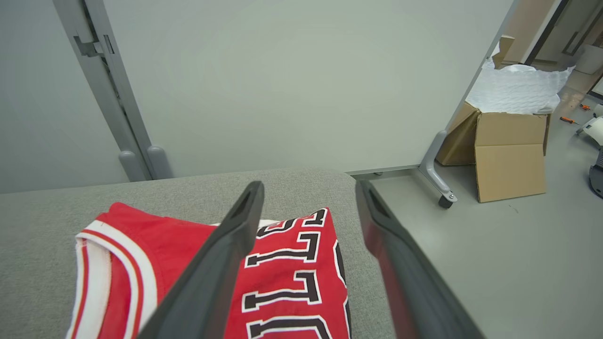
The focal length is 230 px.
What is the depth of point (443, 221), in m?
0.85
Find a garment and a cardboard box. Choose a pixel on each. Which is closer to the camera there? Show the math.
Garment: pixel (137, 246), depth ≈ 18.1 cm
Cardboard box: pixel (495, 140), depth ≈ 95.9 cm
Depths: 18.1 < 95.9
Closer to the camera: garment
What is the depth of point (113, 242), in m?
0.18
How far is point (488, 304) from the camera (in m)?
0.63
